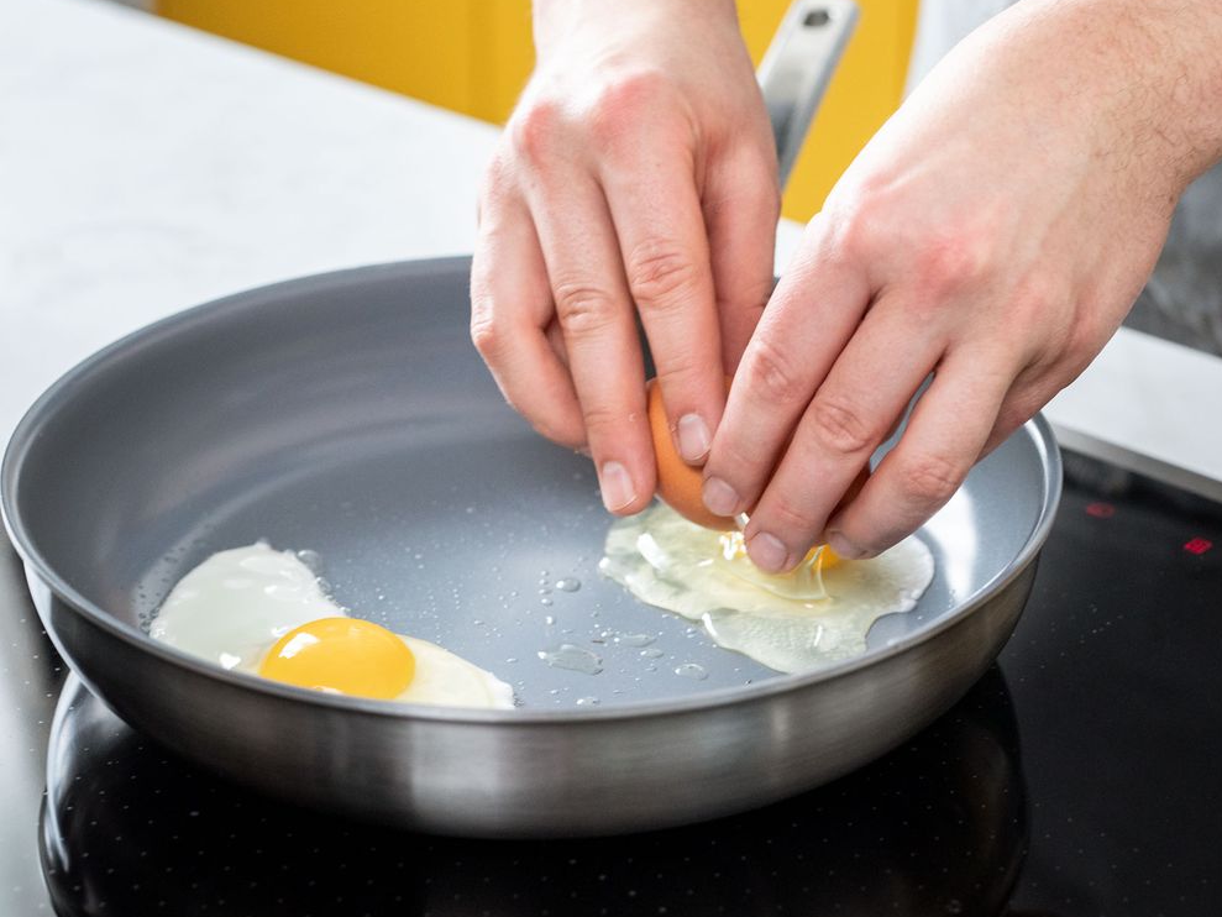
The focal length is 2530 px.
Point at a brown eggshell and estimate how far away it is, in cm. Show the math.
Location: (690, 473)
Edge pixels: (654, 454), (844, 503)
Size in pixels = √((844 − 654)² + (503 − 454)²) = 196 px
Physical size ≈ 5.5 cm
Distance = focal length × physical size ÷ size in pixels = 2530 × 5.5 ÷ 196 = 71.0 cm
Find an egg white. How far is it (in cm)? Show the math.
Location: (283, 603)
Edge pixels: (173, 588), (512, 692)
Size in pixels = √((512 − 173)² + (692 − 588)²) = 355 px
Physical size ≈ 9.8 cm
Distance = focal length × physical size ÷ size in pixels = 2530 × 9.8 ÷ 355 = 69.8 cm
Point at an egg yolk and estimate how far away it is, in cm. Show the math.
Location: (341, 658)
Edge pixels: (268, 651), (415, 664)
Size in pixels = √((415 − 268)² + (664 − 651)²) = 148 px
Physical size ≈ 3.9 cm
Distance = focal length × physical size ÷ size in pixels = 2530 × 3.9 ÷ 148 = 66.7 cm
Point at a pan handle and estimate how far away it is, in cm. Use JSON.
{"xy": [802, 66], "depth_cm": 81.0}
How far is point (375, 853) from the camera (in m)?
0.611
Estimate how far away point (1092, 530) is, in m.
0.747
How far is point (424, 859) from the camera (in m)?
0.609
